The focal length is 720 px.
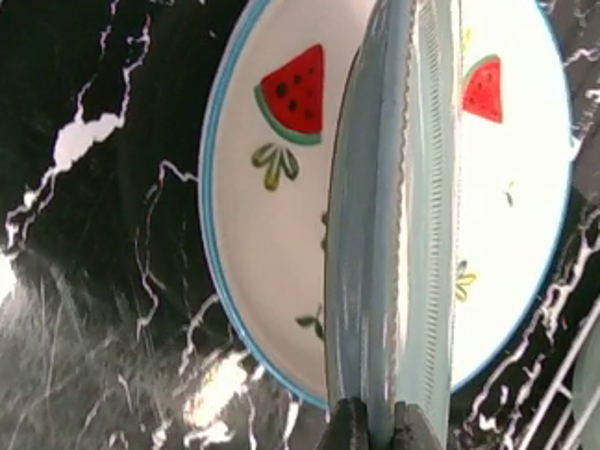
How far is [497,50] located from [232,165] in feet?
0.48

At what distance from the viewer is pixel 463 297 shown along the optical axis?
1.150 ft

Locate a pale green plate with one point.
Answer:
(399,180)

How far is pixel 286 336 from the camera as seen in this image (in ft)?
0.94

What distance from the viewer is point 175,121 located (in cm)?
28.4

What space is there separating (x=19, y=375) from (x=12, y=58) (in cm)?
10.9

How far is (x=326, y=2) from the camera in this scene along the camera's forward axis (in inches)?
10.79

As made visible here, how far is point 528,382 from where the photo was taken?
43.7cm

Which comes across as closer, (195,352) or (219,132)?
(219,132)

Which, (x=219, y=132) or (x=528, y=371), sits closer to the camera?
(x=219, y=132)

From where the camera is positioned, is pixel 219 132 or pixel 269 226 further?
pixel 269 226

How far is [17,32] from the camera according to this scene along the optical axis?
9.90 inches

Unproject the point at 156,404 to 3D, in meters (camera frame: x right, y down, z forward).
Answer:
(-0.059, 0.074, 0.301)

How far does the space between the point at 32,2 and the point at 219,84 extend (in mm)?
63

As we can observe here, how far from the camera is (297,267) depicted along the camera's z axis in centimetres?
29.2

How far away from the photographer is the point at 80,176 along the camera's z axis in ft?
0.89

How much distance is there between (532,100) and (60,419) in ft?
0.83

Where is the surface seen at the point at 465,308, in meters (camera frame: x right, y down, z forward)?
(0.082, 0.041, 0.349)
